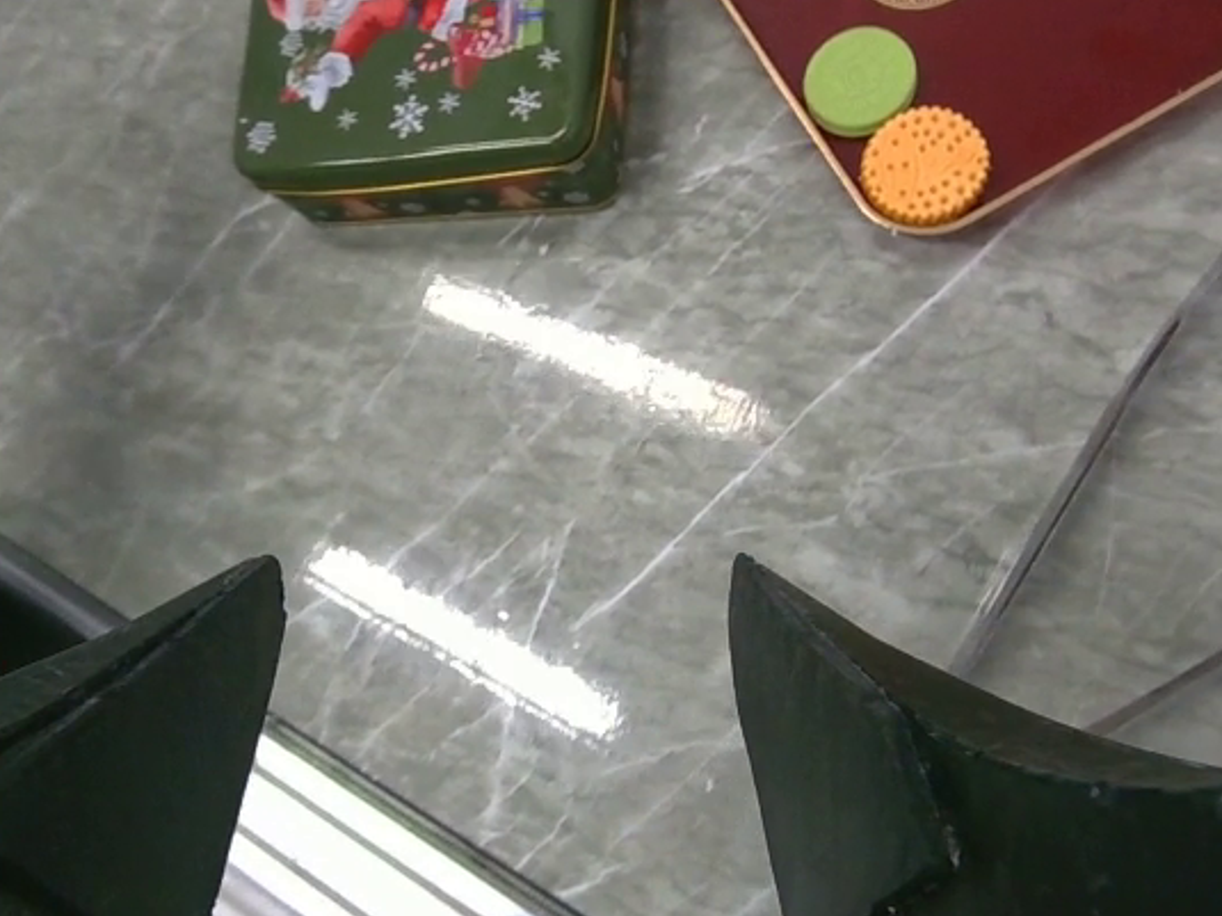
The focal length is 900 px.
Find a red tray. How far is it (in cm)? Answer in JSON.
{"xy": [1065, 37], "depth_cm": 35.6}
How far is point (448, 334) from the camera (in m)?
0.43
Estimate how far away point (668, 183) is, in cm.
40.3
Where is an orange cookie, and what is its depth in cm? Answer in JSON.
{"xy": [928, 163], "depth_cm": 35.5}
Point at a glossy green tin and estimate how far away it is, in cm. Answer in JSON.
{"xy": [435, 71], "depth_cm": 37.6}
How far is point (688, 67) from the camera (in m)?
0.41
